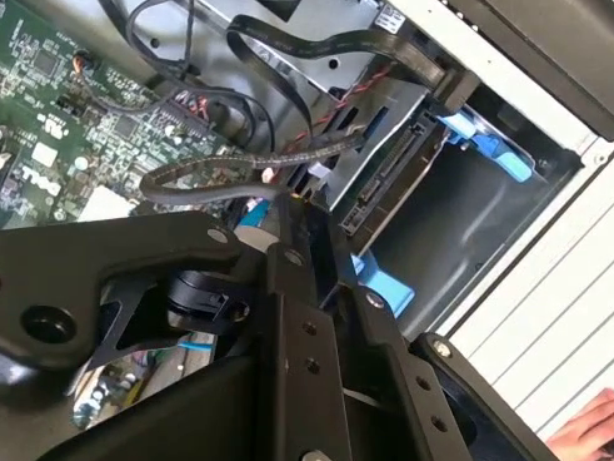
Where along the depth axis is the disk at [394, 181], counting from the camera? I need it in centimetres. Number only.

21.3

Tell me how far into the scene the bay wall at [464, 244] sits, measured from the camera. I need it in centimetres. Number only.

24.5

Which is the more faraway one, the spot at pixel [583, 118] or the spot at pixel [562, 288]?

spot at pixel [562, 288]

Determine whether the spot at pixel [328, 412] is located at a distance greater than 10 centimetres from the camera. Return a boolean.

False

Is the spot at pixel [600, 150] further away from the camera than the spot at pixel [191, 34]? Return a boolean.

False

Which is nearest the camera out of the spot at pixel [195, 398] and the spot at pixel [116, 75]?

spot at pixel [195, 398]

